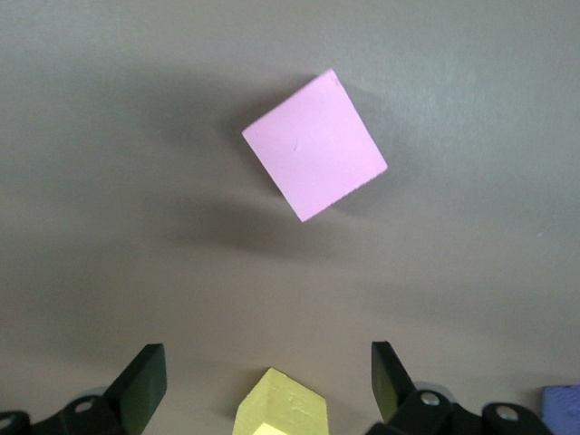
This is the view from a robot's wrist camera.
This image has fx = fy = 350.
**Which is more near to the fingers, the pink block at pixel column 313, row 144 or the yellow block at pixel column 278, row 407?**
The pink block.

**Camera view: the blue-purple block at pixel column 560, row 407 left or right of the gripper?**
Right.

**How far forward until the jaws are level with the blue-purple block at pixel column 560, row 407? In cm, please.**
11.2 cm.

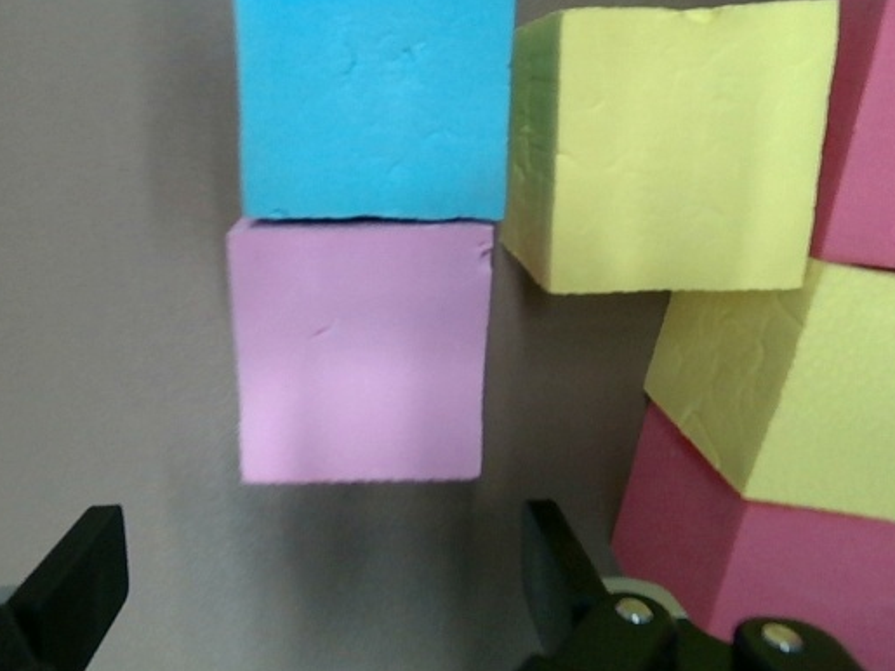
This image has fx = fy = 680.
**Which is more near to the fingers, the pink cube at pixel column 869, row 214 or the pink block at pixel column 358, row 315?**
The pink block.

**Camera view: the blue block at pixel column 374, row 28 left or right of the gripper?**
Right.

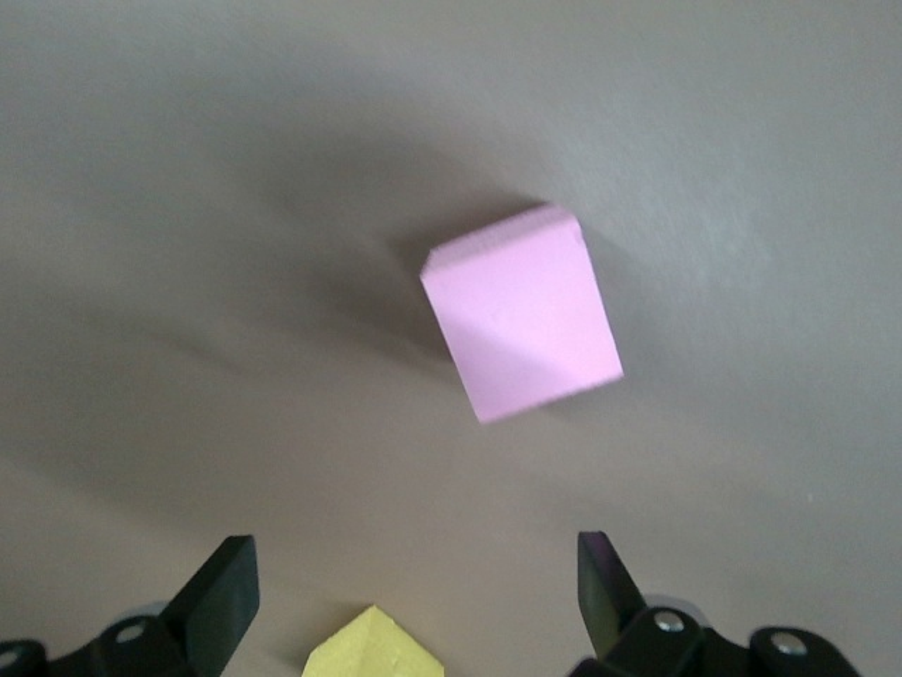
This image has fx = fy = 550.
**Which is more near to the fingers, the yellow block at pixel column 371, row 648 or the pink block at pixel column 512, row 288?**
The pink block.

